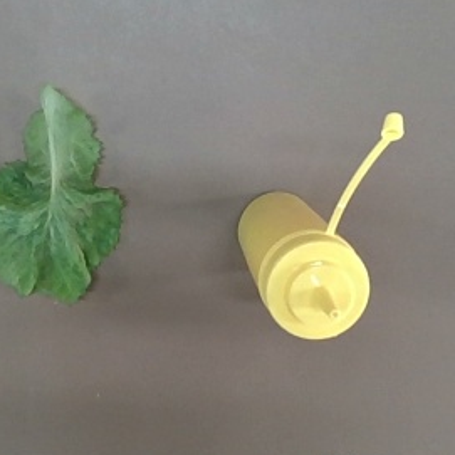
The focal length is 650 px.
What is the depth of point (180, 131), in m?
0.519
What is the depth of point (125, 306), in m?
0.555
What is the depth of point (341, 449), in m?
0.586
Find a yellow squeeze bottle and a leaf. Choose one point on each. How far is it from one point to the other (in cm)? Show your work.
Yellow squeeze bottle: at (313, 281), depth ≈ 37.2 cm
Leaf: at (44, 227), depth ≈ 51.9 cm
Difference in the image plane ≈ 18.7 cm
Depth difference = 51.9 − 37.2 = 14.7 cm
Total distance = √(difference in the image plane² + depth difference²) = √(18.7² + 14.7²) = 23.8 cm
